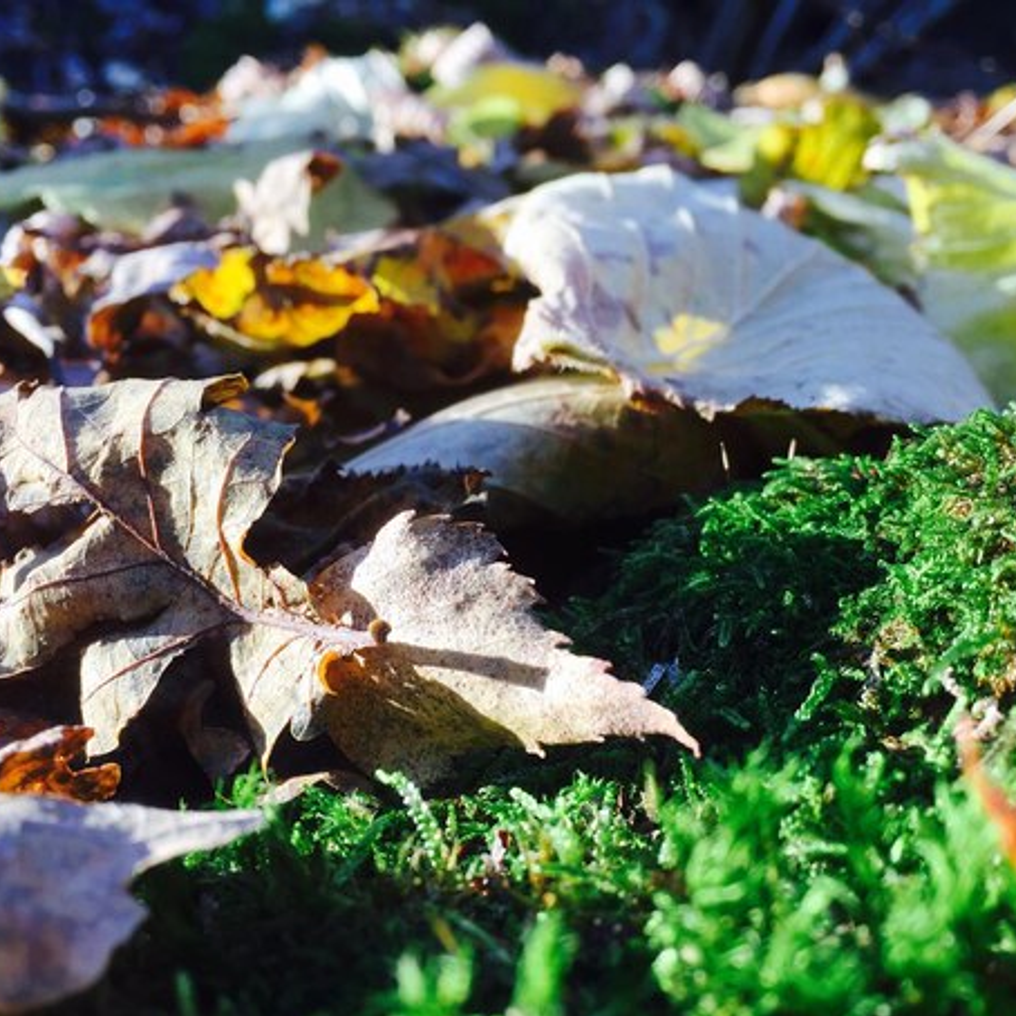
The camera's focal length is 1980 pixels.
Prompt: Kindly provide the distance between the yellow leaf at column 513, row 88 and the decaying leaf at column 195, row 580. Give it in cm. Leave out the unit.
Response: 58.3

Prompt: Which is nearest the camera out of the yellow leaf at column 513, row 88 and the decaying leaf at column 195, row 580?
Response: decaying leaf

